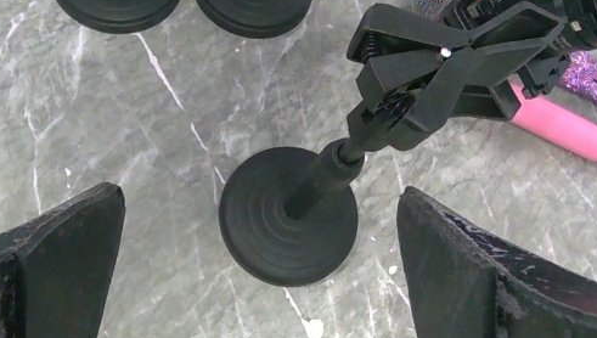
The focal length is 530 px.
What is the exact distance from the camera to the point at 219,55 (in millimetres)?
450

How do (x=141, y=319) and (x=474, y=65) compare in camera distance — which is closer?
(x=474, y=65)

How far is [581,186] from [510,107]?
0.151 metres

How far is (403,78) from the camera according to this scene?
0.597 ft

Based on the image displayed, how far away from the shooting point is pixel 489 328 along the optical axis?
8.6cm

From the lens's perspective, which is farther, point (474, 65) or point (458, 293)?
point (474, 65)

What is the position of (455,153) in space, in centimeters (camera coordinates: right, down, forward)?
(14.0, -1.4, 47.6)

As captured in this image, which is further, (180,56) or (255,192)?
(180,56)

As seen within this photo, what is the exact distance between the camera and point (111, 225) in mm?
137

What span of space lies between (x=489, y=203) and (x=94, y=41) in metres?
0.367

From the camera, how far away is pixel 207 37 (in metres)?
0.452

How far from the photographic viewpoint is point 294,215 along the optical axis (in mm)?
396

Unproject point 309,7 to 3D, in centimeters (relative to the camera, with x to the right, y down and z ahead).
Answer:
(1.0, -15.2, 48.7)

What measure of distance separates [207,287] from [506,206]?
26.9 cm

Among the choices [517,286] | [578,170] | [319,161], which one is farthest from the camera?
[578,170]

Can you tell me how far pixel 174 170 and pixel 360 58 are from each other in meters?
0.244

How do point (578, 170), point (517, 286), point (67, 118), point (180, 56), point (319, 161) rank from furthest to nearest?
point (578, 170) → point (180, 56) → point (67, 118) → point (319, 161) → point (517, 286)

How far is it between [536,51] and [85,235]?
0.560ft

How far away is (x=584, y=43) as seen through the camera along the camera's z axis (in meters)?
0.351

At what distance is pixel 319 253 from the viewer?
0.404 meters

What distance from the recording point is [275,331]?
1.292 ft

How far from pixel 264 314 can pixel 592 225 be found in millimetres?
312

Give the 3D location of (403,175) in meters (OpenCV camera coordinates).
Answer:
(0.090, 0.005, 0.457)
